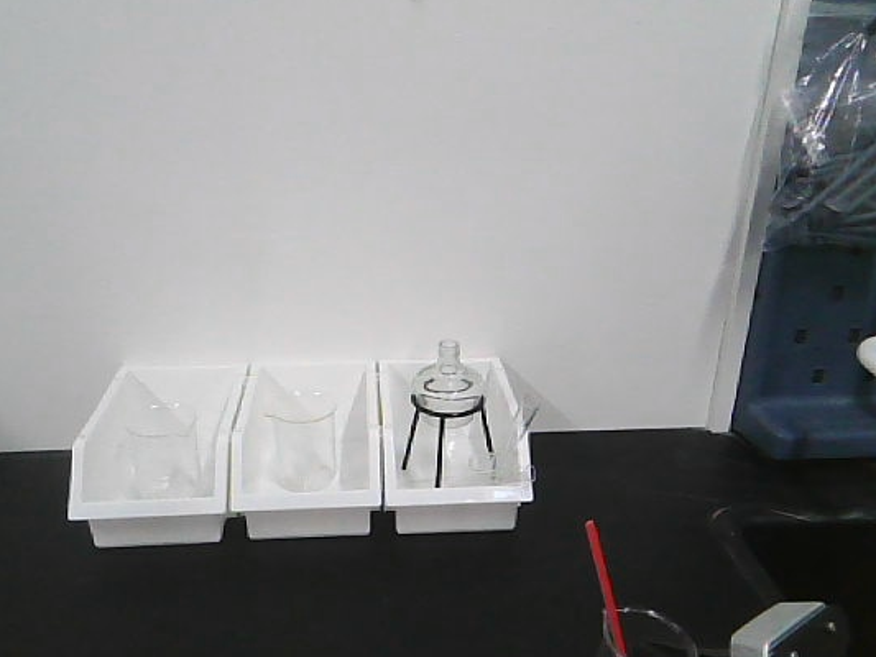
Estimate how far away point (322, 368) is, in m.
1.011
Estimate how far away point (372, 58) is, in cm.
87.5
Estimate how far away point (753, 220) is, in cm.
97.2
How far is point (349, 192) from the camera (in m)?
0.934
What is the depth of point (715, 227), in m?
0.986
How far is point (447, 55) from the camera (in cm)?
87.9
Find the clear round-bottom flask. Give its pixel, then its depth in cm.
(446, 395), 89.8 cm
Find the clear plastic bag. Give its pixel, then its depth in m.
(852, 163), 0.880 m
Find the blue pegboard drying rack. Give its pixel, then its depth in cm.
(807, 393), 105.4 cm
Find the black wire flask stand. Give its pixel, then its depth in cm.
(439, 437), 103.8 cm
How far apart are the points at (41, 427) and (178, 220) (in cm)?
33.0
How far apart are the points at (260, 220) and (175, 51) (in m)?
0.197
